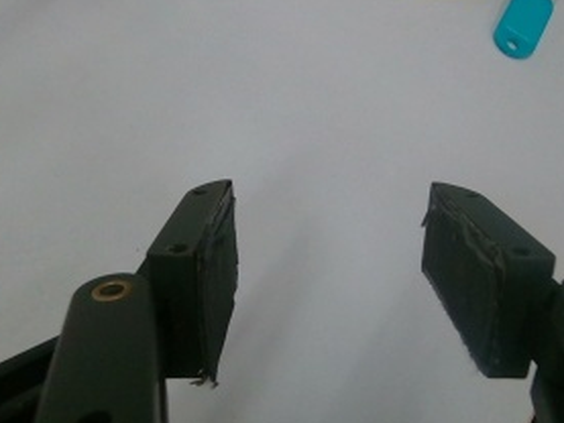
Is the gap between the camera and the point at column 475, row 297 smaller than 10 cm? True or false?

True

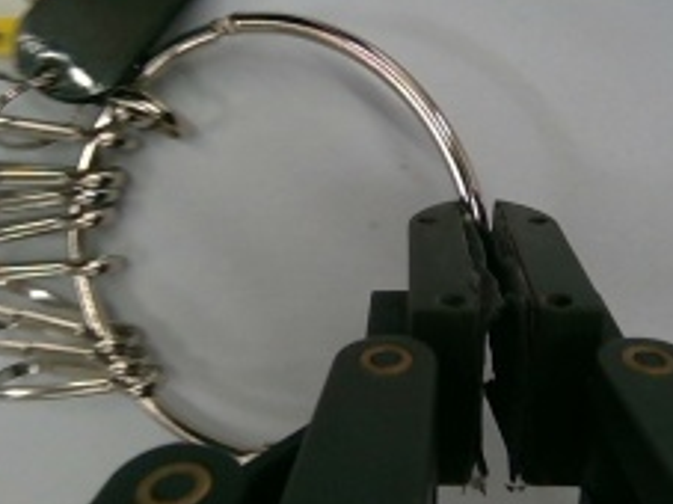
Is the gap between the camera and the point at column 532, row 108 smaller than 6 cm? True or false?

False

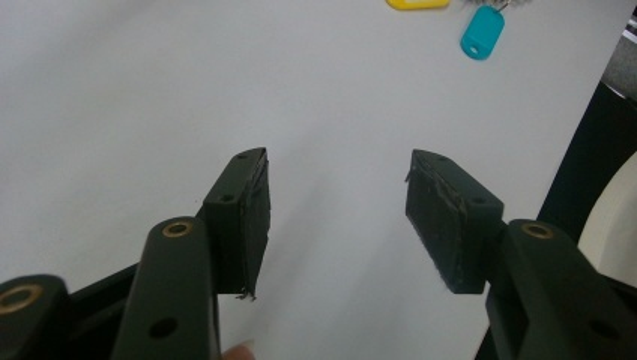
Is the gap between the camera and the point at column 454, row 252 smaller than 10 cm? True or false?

True

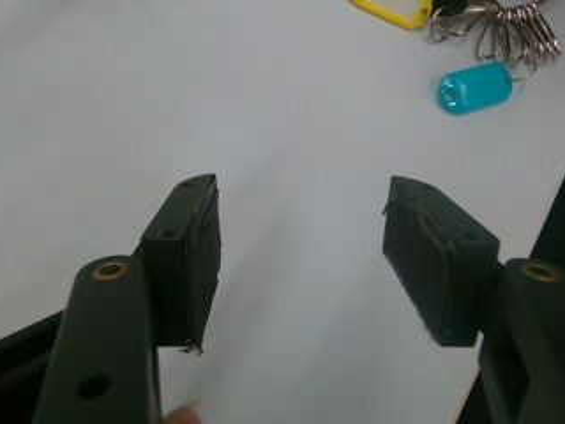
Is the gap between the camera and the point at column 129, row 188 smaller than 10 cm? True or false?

False

